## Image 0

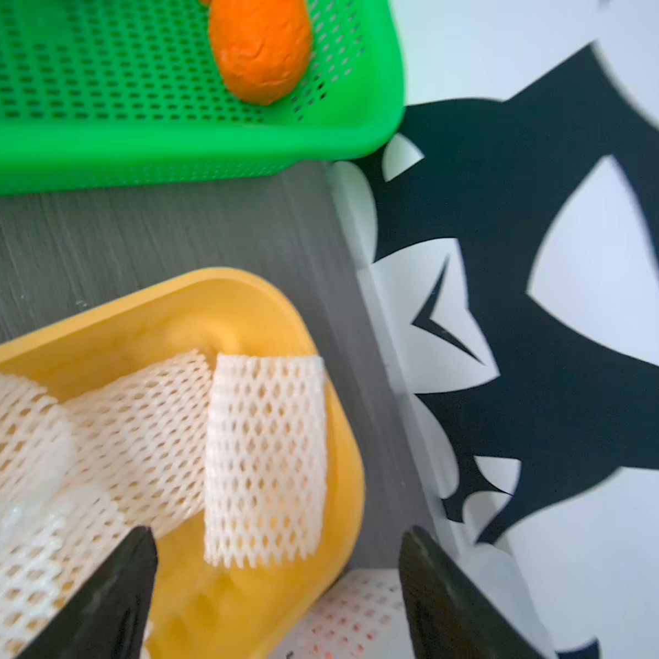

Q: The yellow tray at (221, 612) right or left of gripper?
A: Left
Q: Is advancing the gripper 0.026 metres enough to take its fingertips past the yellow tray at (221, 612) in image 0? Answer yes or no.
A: No
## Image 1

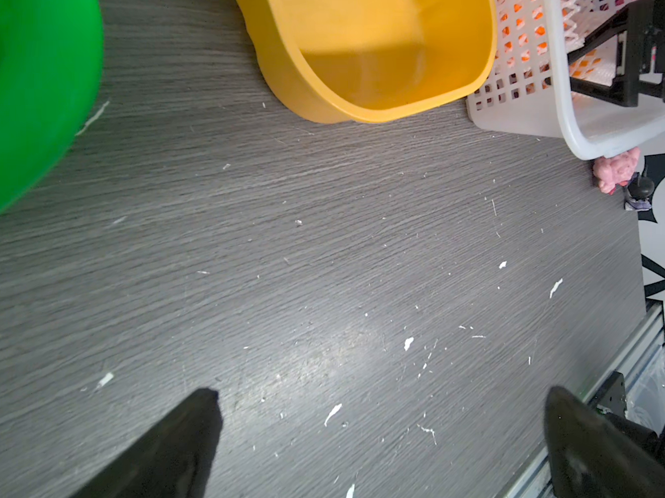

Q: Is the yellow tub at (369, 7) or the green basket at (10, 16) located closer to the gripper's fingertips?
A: The green basket
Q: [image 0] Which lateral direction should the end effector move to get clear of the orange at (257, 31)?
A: Right
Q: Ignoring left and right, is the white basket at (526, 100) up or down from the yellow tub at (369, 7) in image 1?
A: Down
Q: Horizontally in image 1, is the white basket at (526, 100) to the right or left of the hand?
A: Right
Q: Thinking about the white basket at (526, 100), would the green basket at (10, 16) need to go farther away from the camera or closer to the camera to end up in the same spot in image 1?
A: Farther
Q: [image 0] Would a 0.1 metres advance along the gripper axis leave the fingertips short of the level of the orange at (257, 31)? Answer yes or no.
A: Yes
